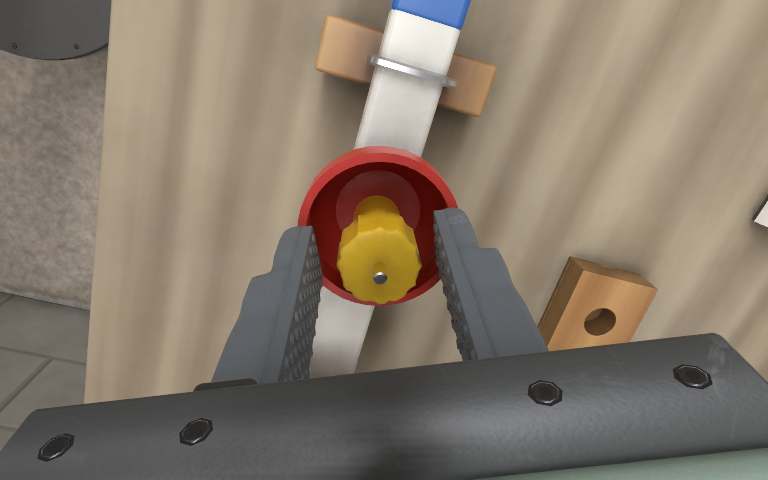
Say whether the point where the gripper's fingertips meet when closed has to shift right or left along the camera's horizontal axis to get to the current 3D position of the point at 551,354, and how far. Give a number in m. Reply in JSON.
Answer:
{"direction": "right", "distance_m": 0.029}

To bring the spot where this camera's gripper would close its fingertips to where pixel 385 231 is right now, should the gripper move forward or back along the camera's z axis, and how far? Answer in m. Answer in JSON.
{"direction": "back", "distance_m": 0.021}

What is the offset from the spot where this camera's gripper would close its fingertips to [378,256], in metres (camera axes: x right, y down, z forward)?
(0.001, 0.004, -0.018)

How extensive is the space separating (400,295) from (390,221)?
0.02 meters

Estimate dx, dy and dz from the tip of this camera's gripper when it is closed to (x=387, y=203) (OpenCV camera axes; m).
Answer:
(0.004, -0.015, 0.016)

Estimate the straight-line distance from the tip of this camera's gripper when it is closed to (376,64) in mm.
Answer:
73

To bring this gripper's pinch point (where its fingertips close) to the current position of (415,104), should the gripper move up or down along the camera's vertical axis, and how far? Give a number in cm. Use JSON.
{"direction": "up", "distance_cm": 5.6}

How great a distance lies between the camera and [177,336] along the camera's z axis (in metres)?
0.32

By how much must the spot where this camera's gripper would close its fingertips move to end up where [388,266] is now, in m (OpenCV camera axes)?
(0.004, 0.007, -0.017)

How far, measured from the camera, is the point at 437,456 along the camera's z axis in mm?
62

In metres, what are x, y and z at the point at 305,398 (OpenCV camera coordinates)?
(-0.012, 0.024, 0.073)

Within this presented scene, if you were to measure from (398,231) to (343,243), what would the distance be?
0.02 meters

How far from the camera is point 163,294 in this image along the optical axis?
306 millimetres

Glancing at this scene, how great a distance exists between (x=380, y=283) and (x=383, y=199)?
2.00 inches

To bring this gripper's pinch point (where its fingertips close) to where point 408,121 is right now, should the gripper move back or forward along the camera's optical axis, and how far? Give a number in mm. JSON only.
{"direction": "forward", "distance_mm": 35}

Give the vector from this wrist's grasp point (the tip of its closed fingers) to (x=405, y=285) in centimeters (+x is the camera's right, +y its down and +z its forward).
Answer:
(0.9, 1.3, -1.5)

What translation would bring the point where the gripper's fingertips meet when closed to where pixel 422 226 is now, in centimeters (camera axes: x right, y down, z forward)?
(1.8, -0.7, 3.1)

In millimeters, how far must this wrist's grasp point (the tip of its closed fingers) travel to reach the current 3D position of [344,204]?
36

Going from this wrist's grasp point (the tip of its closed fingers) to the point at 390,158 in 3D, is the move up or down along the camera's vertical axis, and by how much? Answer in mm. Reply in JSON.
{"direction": "up", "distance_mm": 28}

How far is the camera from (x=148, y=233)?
0.29 meters
